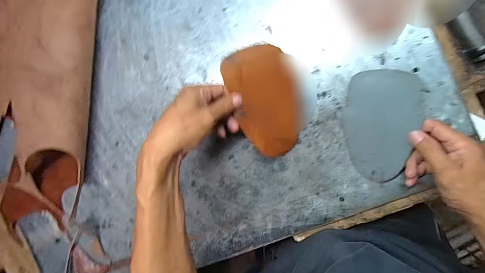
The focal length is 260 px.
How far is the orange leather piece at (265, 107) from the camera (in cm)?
36.6
